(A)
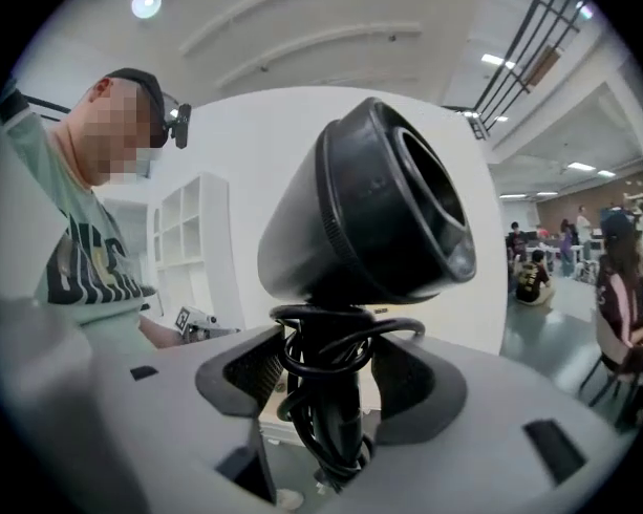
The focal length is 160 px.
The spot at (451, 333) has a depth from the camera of 29.8 in.
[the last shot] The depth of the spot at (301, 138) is 36.8 in.
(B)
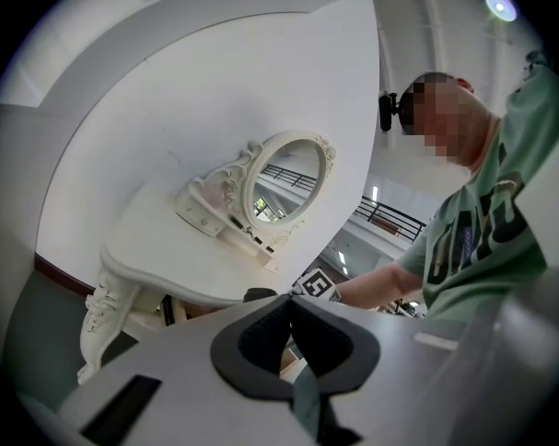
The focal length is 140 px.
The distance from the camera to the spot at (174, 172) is 16.6 in.
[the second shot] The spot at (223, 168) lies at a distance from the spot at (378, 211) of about 178.9 in.
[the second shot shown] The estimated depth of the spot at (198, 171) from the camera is 18.7 in.
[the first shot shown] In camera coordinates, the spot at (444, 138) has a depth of 28.9 in.
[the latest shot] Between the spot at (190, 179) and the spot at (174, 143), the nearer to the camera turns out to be the spot at (174, 143).
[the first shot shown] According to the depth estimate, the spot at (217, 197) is 42.0 in from the camera.
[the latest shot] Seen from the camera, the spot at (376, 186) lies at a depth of 216.9 in.
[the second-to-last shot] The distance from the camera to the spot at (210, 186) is 39.7 in.
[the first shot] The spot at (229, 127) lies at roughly 43.9 in from the camera.
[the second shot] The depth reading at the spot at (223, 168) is 20.8 in.
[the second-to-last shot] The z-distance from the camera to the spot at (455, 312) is 29.8 in.
